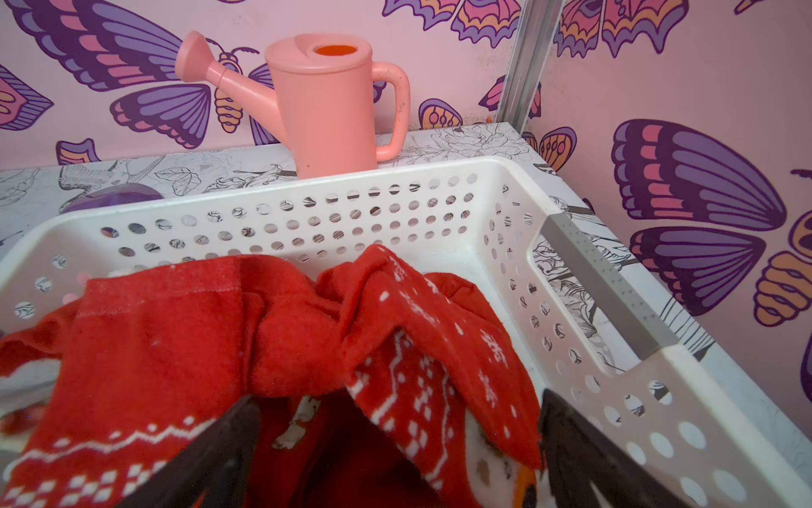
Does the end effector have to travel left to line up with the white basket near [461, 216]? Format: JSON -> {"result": false}
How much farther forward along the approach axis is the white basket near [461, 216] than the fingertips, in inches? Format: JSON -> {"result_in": 6.3}
